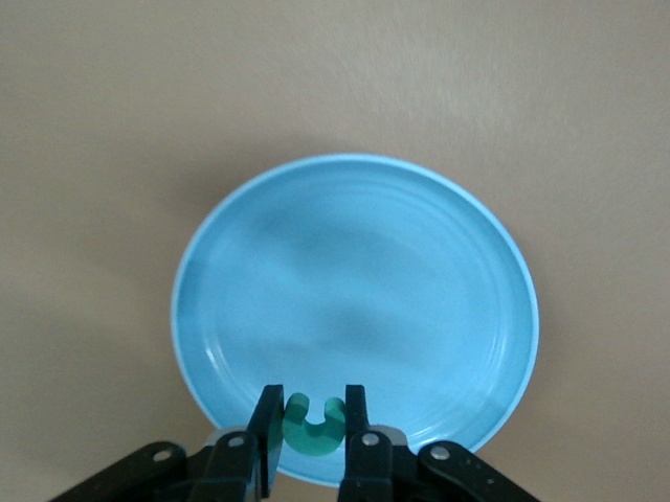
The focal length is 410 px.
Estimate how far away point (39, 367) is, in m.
0.274
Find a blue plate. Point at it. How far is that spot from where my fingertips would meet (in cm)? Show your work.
Where the fingertips would meet: pixel (312, 408), depth ≈ 16.4 cm
Blue plate: pixel (345, 269), depth ≈ 23.3 cm
Ahead = object depth - fingertip depth = 23.3 - 16.4 = 6.9 cm
Right of the fingertips ≈ 1.5 cm
Down from the fingertips ≈ -5.4 cm
Total distance = sqrt(ahead^2 + right^2 + down^2) = sqrt(6.9^2 + 1.5^2 + (-5.4)^2) = 8.9 cm
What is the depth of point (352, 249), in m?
0.230
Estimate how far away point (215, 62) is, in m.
0.212
